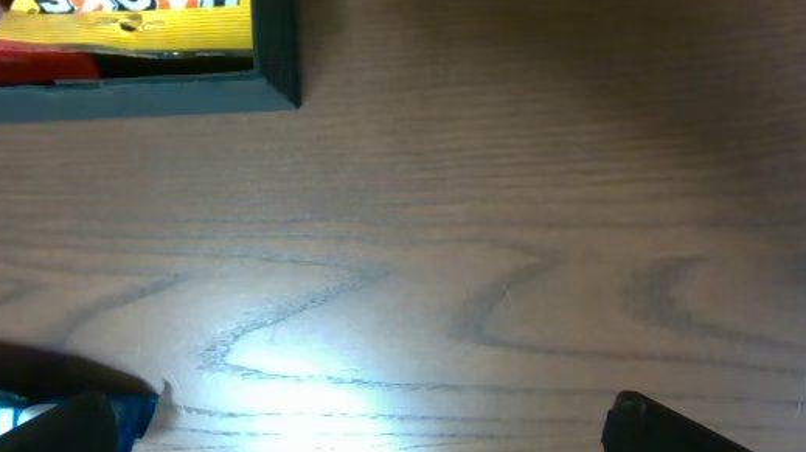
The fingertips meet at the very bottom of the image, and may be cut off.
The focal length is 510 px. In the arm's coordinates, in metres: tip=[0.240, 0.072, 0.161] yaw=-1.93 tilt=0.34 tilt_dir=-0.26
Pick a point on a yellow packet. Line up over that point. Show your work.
Yellow packet: pixel (121, 11)
Spot straight below the gripper: (370, 285)
Error right in the image ≈ -0.104 m
Error up in the image ≈ 0.122 m
Image right, in the arm's axes = (cos(yaw), sin(yaw)) = (cos(-1.93), sin(-1.93)) = (-0.352, -0.936)
Image up, in the arm's axes = (-sin(yaw), cos(yaw)) = (0.936, -0.352)
Move = error right × image right + error up × image up = -0.104 × (-0.352, -0.936) + 0.122 × (0.936, -0.352) = (0.151, 0.054) m
New position = tip + move = (0.240, 0.072) + (0.151, 0.054) = (0.391, 0.126) m
Length of the move = √(0.151² + 0.054²) = 0.160 m
Lined up already (within 0.02 m)? 0.160 ≥ 0.02, so no
